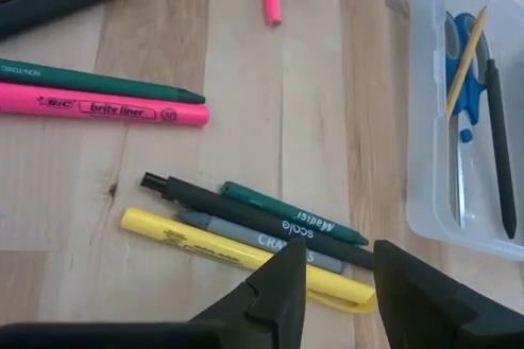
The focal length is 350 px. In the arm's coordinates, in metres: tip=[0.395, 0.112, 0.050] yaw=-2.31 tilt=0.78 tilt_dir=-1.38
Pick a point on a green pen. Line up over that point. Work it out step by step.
Green pen: at (273, 206)
Spot straight below the gripper: (258, 260)
Offset right in the image ≈ 0.003 m
Offset up in the image ≈ 0.025 m
Image right, in the arm's axes = (cos(yaw), sin(yaw)) = (cos(-2.31), sin(-2.31)) = (-0.674, -0.739)
Image up, in the arm's axes = (-sin(yaw), cos(yaw)) = (0.739, -0.674)
Move = offset right * image right + offset up * image up = 0.003 * (-0.674, -0.739) + 0.025 * (0.739, -0.674) = (0.016, -0.019) m
New position = tip + move = (0.395, 0.112) + (0.016, -0.019) = (0.411, 0.093) m
Length of the move = sqrt(0.016^2 + (-0.019)^2) = 0.025 m
Lined up before the move (within 0.02 m)? 0.025 >= 0.02, so no
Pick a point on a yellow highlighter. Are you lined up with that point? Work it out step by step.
Yellow highlighter: at (241, 260)
Spot straight below the gripper: (258, 260)
Offset right in the image ≈ -0.011 m
Offset up in the image ≈ -0.002 m
Image right, in the arm's axes = (cos(yaw), sin(yaw)) = (cos(-2.31), sin(-2.31)) = (-0.674, -0.739)
Image up, in the arm's axes = (-sin(yaw), cos(yaw)) = (0.739, -0.674)
Move = offset right * image right + offset up * image up = -0.011 * (-0.674, -0.739) + (-0.002) * (0.739, -0.674) = (0.006, 0.009) m
New position = tip + move = (0.395, 0.112) + (0.006, 0.009) = (0.401, 0.121) m
Length of the move = sqrt(0.006^2 + 0.009^2) = 0.011 m
Lined up (within 0.02 m)? 0.011 < 0.02, so yes
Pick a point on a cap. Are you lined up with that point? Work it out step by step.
Cap: at (250, 216)
Spot straight below the gripper: (258, 260)
Offset right in the image ≈ -0.008 m
Offset up in the image ≈ 0.018 m
Image right, in the arm's axes = (cos(yaw), sin(yaw)) = (cos(-2.31), sin(-2.31)) = (-0.674, -0.739)
Image up, in the arm's axes = (-sin(yaw), cos(yaw)) = (0.739, -0.674)
Move = offset right * image right + offset up * image up = -0.008 * (-0.674, -0.739) + 0.018 * (0.739, -0.674) = (0.019, -0.006) m
New position = tip + move = (0.395, 0.112) + (0.019, -0.006) = (0.414, 0.106) m
Length of the move = sqrt(0.019^2 + (-0.006)^2) = 0.01992 m
Lined up (within 0.02 m)? 0.01992 < 0.02, so yes
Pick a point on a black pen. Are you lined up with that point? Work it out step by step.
Black pen: at (497, 143)
Spot straight below the gripper: (258, 260)
Offset right in the image ≈ 0.191 m
Offset up in the image ≈ 0.095 m
Image right, in the arm's axes = (cos(yaw), sin(yaw)) = (cos(-2.31), sin(-2.31)) = (-0.674, -0.739)
Image up, in the arm's axes = (-sin(yaw), cos(yaw)) = (0.739, -0.674)
Move = offset right * image right + offset up * image up = 0.191 * (-0.674, -0.739) + 0.095 * (0.739, -0.674) = (-0.059, -0.205) m
New position = tip + move = (0.395, 0.112) + (-0.059, -0.205) = (0.336, -0.093) m
Length of the move = sqrt((-0.059)^2 + (-0.205)^2) = 0.213 m
Lined up (within 0.02 m)? 0.213 >= 0.02, so no
